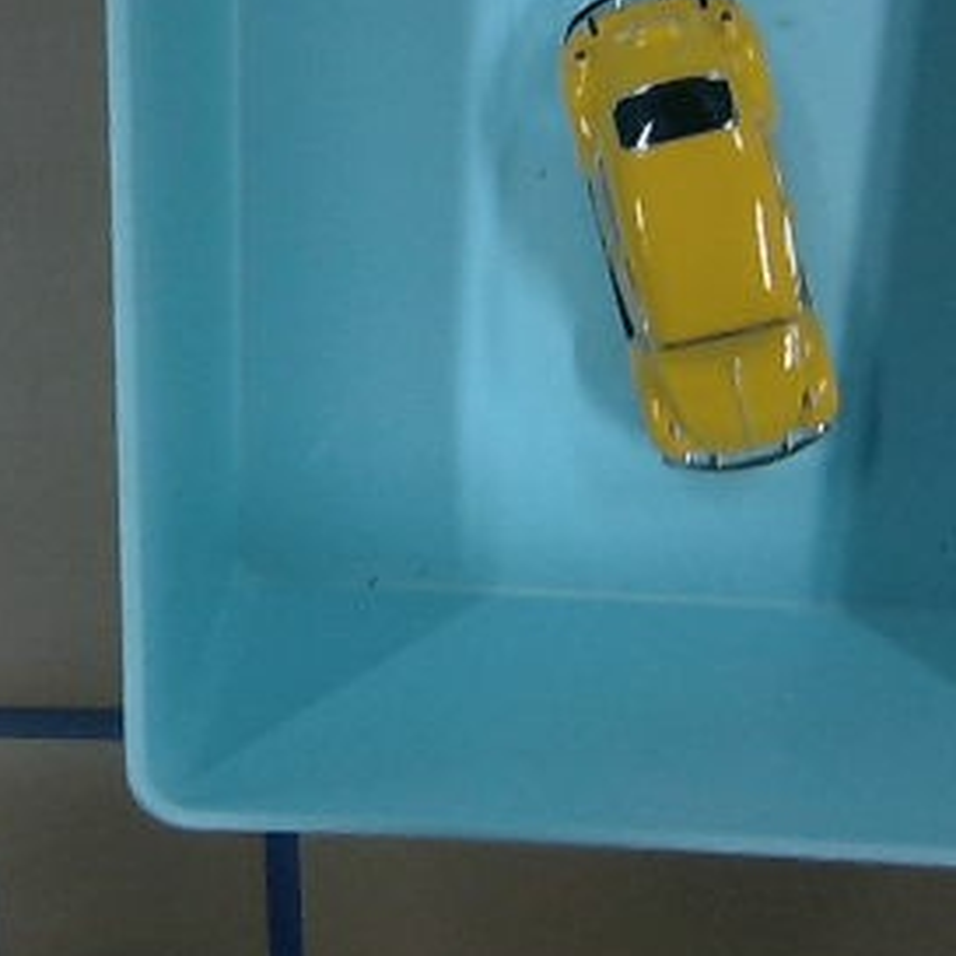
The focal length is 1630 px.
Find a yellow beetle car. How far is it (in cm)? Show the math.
Pixel: (667, 75)
Edges: (604, 244), (785, 203)
Size in pixels = sqrt((785 - 604)^2 + (244 - 203)^2) = 186 px
True size ≈ 4.1 cm
Depth = focal length * true size / size in pixels = 1630 * 4.1 / 186 = 35.9 cm
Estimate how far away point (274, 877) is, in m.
0.48
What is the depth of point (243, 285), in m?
0.42
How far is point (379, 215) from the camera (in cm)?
41.1
